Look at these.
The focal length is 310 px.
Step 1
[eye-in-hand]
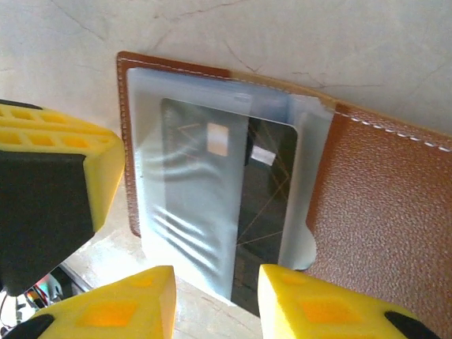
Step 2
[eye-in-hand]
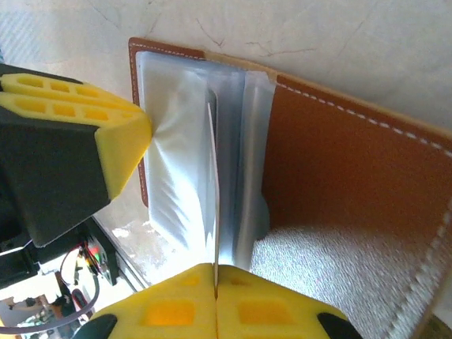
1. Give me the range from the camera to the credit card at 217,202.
114 millimetres.
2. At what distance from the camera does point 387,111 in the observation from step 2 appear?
80 millimetres.
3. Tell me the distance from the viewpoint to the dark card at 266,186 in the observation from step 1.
112 millimetres.
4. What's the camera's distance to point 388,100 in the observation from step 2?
80 millimetres.
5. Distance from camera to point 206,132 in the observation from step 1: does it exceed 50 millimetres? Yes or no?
Yes.
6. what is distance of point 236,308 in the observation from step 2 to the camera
67 millimetres.
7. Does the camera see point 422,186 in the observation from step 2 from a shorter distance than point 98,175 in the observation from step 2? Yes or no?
Yes.
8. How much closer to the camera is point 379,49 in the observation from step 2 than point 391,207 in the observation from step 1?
23 millimetres.
